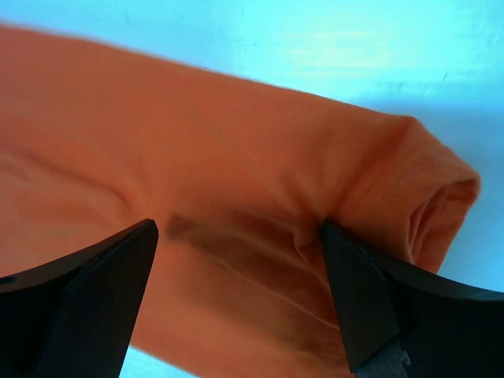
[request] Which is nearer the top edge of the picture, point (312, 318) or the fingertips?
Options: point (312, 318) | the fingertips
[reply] the fingertips
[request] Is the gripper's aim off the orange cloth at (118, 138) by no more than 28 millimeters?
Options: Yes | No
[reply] No
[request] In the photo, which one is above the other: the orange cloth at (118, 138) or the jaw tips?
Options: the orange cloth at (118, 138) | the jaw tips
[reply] the orange cloth at (118, 138)
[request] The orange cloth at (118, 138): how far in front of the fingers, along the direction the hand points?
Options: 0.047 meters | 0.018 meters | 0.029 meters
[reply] 0.047 meters
